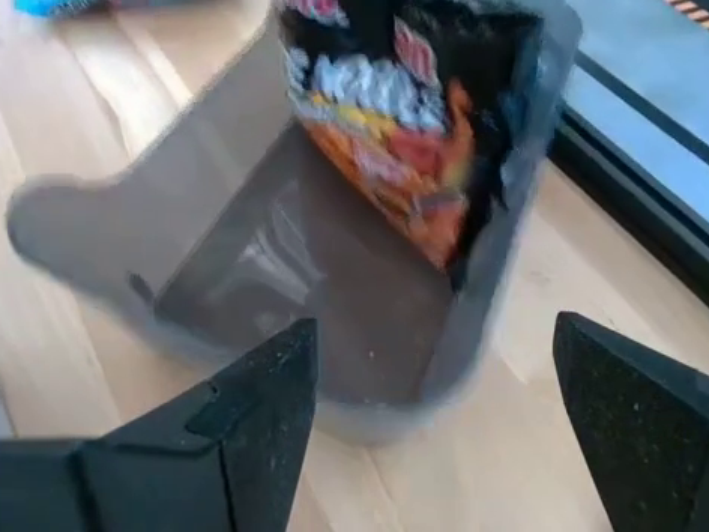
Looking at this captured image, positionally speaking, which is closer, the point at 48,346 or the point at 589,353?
the point at 589,353

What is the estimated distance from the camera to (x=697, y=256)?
0.22 meters

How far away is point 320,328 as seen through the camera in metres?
0.21

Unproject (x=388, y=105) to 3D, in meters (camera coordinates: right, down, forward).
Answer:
(0.013, -0.062, 0.189)

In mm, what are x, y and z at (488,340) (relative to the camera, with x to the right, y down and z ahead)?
(58, 32, 206)

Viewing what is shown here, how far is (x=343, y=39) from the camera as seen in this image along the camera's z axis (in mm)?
185

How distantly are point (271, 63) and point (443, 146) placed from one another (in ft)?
0.53

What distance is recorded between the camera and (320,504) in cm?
17.4

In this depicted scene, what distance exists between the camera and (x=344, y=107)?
0.20m

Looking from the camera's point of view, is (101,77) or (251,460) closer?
(251,460)

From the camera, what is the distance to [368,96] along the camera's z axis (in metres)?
0.19

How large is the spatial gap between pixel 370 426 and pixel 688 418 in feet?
0.45

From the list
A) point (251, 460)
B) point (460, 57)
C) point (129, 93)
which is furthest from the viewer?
point (129, 93)

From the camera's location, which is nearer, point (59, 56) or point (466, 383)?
point (466, 383)

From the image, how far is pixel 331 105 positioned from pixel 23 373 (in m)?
0.16

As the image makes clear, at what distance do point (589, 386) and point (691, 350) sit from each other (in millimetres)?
155

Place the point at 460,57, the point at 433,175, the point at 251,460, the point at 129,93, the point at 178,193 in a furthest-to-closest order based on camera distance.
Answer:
the point at 129,93, the point at 178,193, the point at 433,175, the point at 460,57, the point at 251,460

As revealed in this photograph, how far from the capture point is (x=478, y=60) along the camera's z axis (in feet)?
0.52

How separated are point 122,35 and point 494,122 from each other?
0.850 feet

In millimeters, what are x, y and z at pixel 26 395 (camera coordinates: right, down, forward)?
(-127, 50, 195)

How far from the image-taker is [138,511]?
1.79 inches

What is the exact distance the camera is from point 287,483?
0.09 meters

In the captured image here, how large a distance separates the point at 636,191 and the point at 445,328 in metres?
0.12
